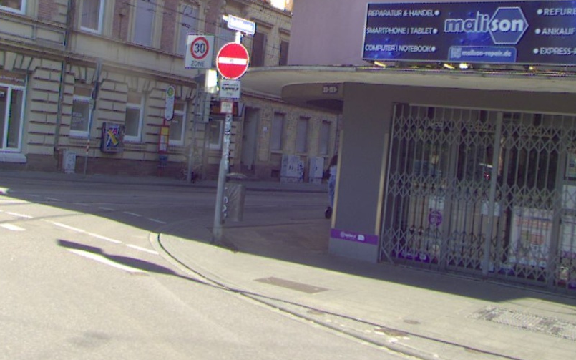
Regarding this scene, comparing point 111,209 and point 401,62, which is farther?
point 111,209

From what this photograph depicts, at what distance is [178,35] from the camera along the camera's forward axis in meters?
28.9

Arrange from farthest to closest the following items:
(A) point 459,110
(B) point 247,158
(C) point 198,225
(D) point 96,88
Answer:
1. (B) point 247,158
2. (D) point 96,88
3. (C) point 198,225
4. (A) point 459,110

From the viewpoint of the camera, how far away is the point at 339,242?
11880 mm

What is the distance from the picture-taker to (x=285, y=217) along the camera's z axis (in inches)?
713

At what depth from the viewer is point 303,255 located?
11.7 meters

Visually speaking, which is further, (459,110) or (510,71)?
(459,110)

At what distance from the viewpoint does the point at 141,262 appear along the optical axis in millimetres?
9196

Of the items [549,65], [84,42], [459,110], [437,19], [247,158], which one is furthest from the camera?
[247,158]

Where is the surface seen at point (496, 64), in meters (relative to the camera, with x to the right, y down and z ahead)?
(2.74, -1.47, 9.27)

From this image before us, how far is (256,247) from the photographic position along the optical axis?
12.1 metres

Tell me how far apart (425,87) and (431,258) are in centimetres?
259

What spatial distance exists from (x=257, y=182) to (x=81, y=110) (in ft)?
34.4

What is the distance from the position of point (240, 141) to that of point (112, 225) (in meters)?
21.1

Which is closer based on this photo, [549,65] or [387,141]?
[549,65]

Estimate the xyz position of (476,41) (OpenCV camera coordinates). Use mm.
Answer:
(2515, -1782, 9403)

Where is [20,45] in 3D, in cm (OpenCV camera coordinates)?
(-855, -414, 2237)

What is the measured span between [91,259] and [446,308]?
4.39m

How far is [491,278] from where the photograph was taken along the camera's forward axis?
11077 mm

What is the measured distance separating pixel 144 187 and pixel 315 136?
56.8 feet

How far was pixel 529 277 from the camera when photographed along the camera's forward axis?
10.5 m

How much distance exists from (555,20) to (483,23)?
2.97ft

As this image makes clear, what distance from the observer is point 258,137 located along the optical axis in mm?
34442
